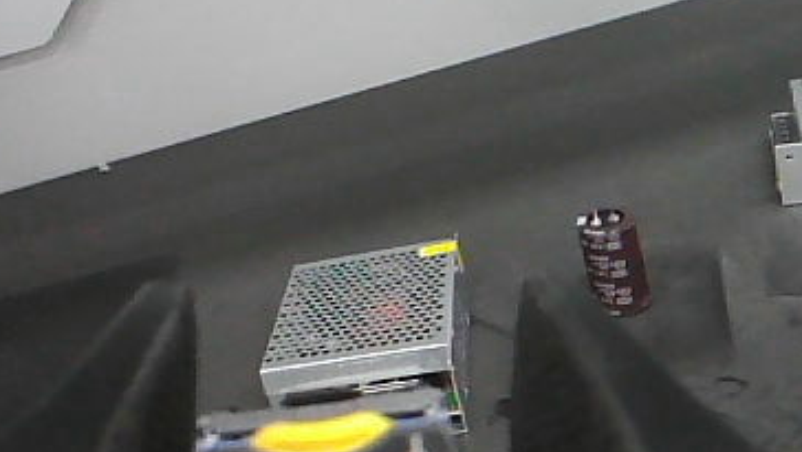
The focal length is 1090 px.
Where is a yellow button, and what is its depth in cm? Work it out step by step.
Position in the image: (327, 437)
Opposite edges: (254, 448), (385, 431)
Apparent span = sqrt((385 - 254)**2 + (448 - 431)**2) = 132 px
True span ~ 1.3 cm
Depth = focal length * true span / apparent span = 1090 * 1.3 / 132 = 10.7 cm
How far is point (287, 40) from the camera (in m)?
1.004
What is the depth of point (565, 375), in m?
0.098
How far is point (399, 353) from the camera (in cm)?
52.1
